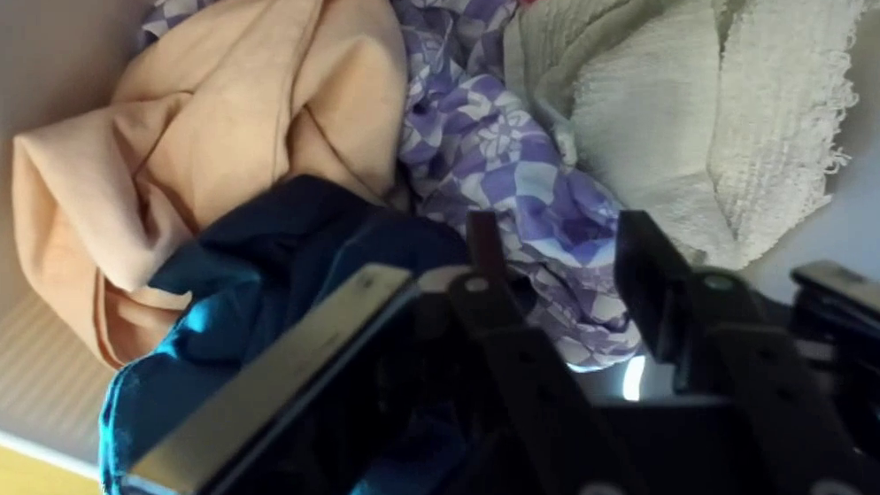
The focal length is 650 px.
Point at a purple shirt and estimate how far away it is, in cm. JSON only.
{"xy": [495, 135], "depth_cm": 23.8}
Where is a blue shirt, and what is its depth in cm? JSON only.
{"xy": [291, 251], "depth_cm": 24.4}
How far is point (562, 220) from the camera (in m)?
0.22
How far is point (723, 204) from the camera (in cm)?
26.3
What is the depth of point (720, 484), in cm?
8.1
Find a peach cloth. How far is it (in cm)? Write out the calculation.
Position in the image: (266, 81)
Opposite edges: (26, 280), (400, 33)
Apparent size = sqrt((400 - 26)^2 + (280 - 33)^2) = 448 px
Real size ≈ 17.0 cm
Depth = focal length * real size / apparent size = 650 * 17.0 / 448 = 24.7 cm
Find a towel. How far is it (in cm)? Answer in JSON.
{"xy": [663, 118], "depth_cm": 25.6}
